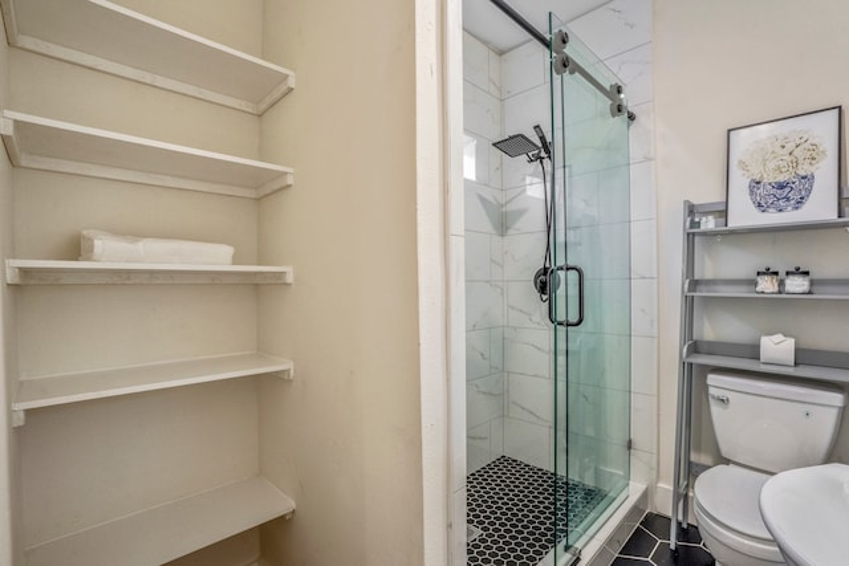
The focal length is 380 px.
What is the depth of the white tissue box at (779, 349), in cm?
152.8
